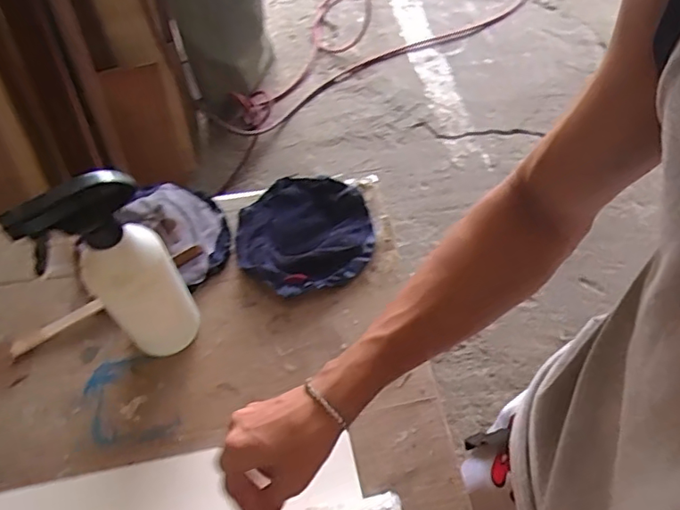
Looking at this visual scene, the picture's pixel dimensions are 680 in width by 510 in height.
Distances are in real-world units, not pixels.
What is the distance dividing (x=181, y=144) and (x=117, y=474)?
1.343 meters

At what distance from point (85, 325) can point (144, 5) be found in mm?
1182

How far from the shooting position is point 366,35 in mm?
2095

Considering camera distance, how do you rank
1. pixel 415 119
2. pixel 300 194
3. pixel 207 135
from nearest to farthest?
pixel 300 194 → pixel 207 135 → pixel 415 119

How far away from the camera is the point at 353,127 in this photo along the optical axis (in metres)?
1.869

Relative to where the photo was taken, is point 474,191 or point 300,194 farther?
point 474,191

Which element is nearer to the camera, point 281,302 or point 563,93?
point 281,302

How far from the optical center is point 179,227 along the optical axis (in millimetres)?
635

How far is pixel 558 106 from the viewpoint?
1.837 m

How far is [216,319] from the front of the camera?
0.584m

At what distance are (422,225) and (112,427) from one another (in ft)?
4.098

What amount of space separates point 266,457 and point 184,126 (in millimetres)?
1426

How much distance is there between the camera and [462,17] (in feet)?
7.228

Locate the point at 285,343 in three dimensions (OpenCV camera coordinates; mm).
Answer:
(-57, 94, 568)

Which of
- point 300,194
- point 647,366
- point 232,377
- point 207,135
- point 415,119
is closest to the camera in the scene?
point 647,366

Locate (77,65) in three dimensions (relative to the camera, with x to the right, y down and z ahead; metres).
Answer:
(-0.650, -0.470, 1.333)

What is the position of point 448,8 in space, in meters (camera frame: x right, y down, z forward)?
(0.453, -1.026, 2.235)

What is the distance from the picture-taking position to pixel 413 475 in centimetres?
49.8

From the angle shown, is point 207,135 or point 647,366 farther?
point 207,135

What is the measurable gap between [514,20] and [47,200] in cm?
222.5

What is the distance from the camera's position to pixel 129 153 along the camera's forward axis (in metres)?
1.618

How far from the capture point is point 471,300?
0.404 m

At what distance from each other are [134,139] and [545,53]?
1551 mm
